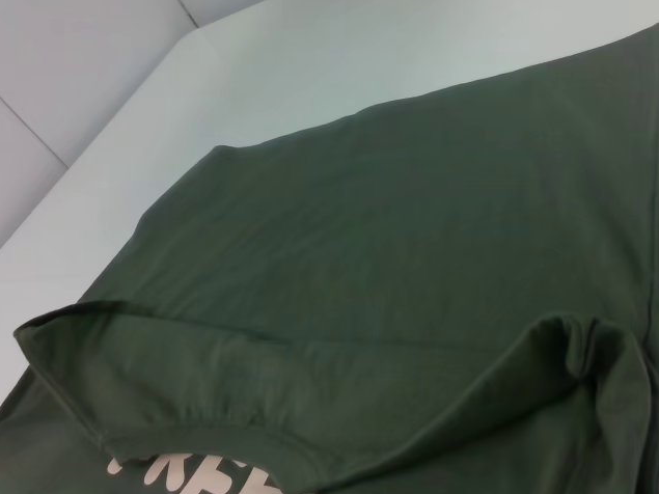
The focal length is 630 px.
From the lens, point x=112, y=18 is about 100.1 cm away.
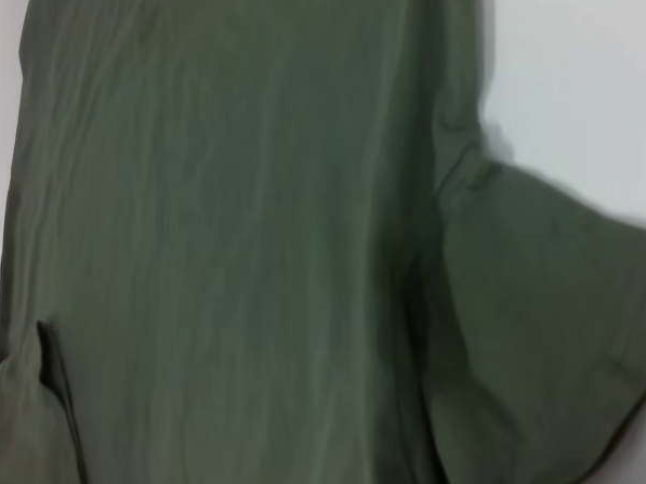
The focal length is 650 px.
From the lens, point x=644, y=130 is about 20.1 cm away.
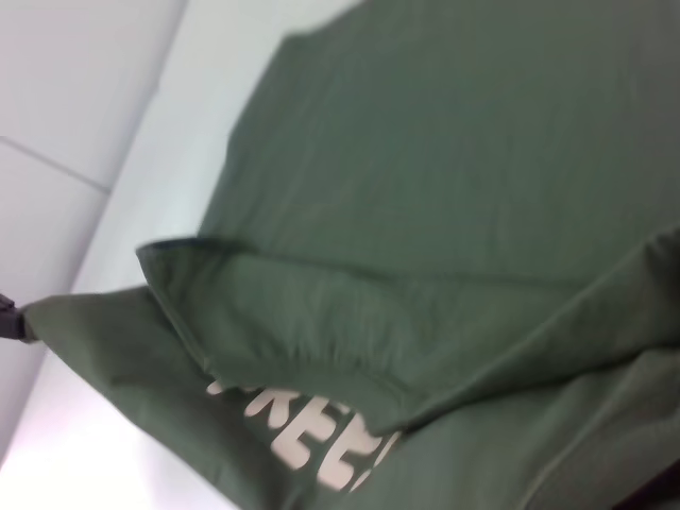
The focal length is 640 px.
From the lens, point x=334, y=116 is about 51.0 cm away.
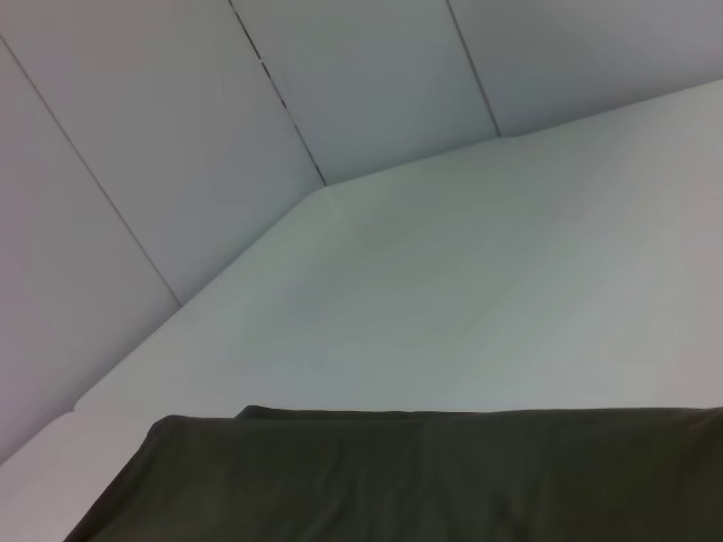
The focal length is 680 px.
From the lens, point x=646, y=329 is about 45.8 cm away.
